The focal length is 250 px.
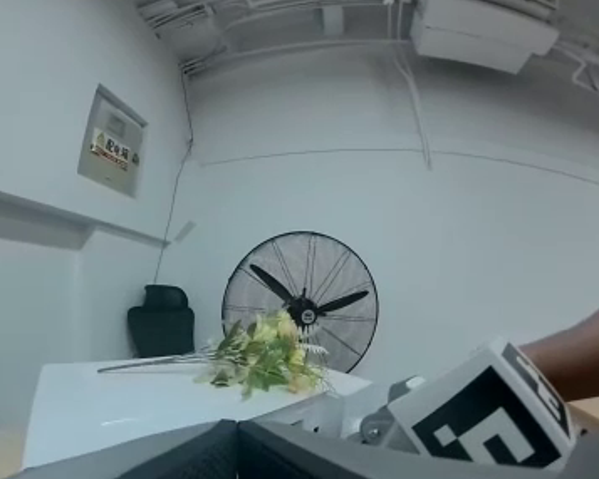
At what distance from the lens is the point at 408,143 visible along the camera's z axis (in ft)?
6.044

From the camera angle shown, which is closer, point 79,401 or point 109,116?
point 79,401

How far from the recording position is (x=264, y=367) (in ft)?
1.039

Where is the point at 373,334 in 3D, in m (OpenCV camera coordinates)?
(0.396, 0.471, 1.263)

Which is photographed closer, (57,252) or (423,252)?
(57,252)

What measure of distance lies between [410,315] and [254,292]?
1.065m

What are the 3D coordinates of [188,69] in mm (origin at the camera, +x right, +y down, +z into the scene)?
(-862, -1539, 1966)

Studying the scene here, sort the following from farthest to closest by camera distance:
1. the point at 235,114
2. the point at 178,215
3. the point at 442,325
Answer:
the point at 235,114, the point at 178,215, the point at 442,325

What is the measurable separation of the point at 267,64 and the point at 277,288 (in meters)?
1.958

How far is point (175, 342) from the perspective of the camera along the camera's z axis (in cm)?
143.4

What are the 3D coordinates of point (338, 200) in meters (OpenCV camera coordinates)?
(0.262, -0.268, 1.792)

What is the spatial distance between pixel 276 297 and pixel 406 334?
0.964 metres

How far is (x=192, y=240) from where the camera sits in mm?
1811

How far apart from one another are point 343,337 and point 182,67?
242.6 cm

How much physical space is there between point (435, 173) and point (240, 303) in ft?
5.207

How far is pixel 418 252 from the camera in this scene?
5.511 ft

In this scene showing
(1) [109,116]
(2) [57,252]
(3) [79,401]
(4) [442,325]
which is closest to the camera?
(3) [79,401]

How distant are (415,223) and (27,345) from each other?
2298 mm

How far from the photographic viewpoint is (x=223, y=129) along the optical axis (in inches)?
78.23

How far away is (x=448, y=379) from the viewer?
11.7cm

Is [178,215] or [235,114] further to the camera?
[235,114]

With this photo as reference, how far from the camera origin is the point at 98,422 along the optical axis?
0.463 feet

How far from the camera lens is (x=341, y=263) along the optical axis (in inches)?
50.15
